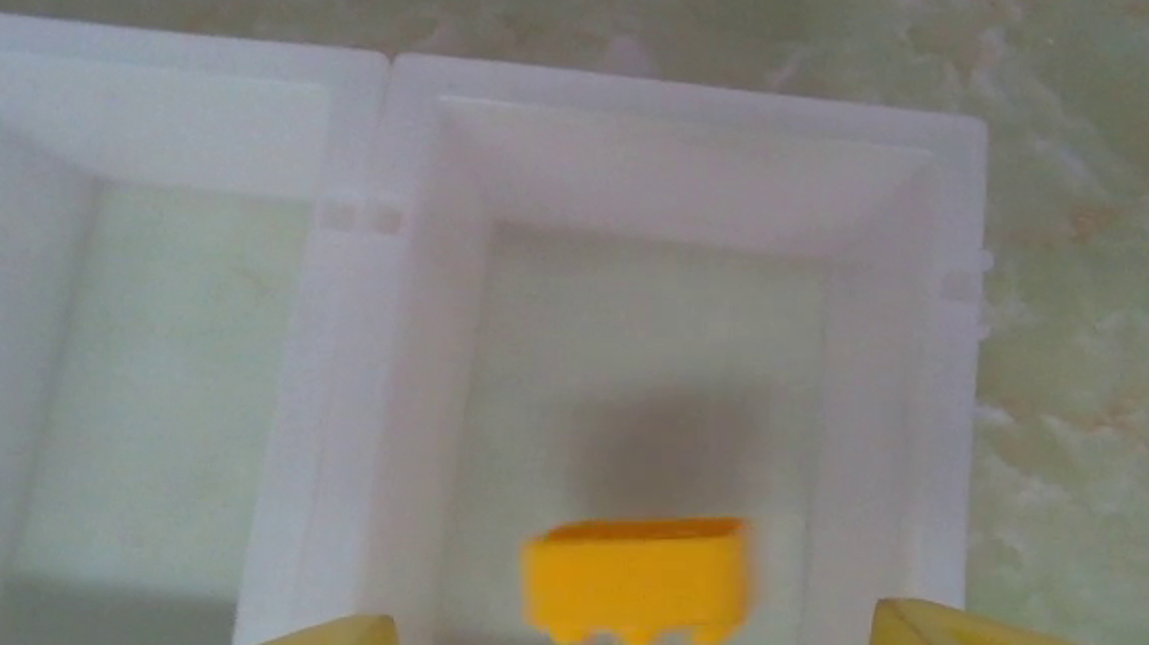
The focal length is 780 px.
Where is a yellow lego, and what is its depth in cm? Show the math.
Pixel: (638, 582)
Opposite edges: (522, 584), (750, 584)
Apparent size = 750 - 522 = 228 px
Actual size ≈ 5.2 cm
Depth = focal length * actual size / apparent size = 780 * 5.2 / 228 = 17.8 cm
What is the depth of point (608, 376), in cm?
22.3
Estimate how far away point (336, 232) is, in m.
0.151
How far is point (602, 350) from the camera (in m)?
0.224
